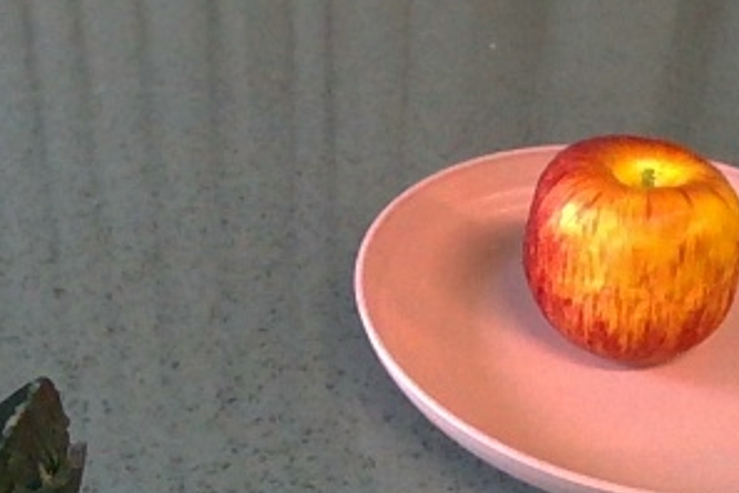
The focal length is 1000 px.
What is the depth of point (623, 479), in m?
0.291
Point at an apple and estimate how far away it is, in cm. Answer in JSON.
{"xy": [635, 237], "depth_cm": 30.0}
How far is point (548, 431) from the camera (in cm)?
30.8
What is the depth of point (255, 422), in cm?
31.5
